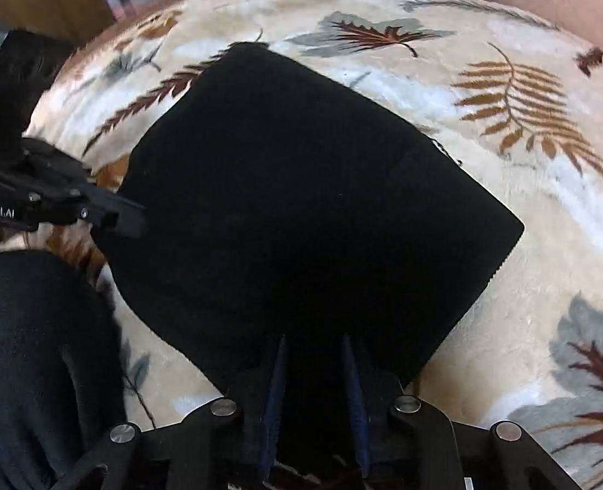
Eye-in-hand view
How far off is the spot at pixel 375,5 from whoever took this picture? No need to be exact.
~34 centimetres
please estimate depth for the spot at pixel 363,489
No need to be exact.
~11 centimetres
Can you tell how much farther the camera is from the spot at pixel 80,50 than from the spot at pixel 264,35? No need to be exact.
~22 centimetres
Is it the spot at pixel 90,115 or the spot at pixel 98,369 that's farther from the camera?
the spot at pixel 90,115
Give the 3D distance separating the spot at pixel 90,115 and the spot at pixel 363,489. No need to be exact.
~44 centimetres
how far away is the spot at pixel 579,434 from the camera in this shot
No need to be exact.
~9 centimetres
